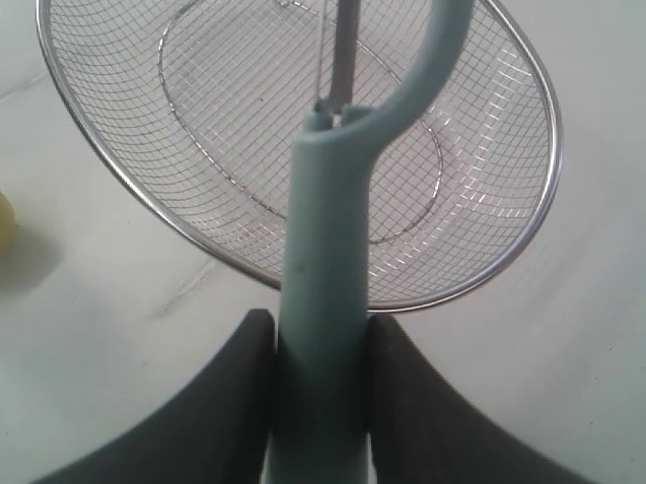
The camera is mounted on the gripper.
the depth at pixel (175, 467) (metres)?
Close to 0.061 metres.
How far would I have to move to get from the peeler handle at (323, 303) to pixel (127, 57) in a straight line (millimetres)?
It comes to 284 millimetres.
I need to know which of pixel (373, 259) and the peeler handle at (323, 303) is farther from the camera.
Pixel (373, 259) is deeper.
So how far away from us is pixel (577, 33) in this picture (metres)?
About 0.327 metres.
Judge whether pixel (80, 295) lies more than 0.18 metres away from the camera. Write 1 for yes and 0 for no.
1
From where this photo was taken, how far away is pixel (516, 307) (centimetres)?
Roughly 29.1 centimetres.
